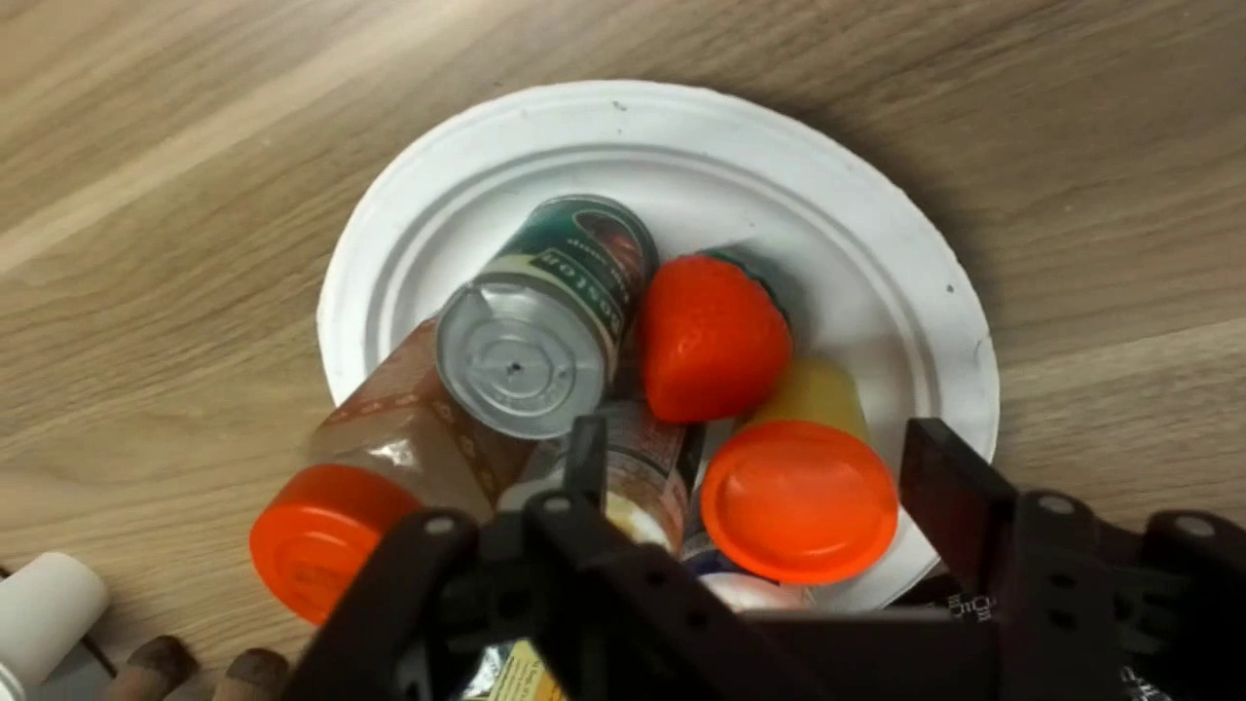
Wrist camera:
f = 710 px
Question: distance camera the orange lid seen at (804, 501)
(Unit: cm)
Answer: 18.5cm

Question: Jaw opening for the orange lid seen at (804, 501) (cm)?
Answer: 5.0cm

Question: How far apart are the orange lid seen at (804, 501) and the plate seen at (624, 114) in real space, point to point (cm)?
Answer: 10.9cm

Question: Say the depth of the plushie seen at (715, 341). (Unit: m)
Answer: 0.179m

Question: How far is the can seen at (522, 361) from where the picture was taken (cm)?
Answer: 16.8cm

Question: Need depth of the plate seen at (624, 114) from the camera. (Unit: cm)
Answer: 18.0cm

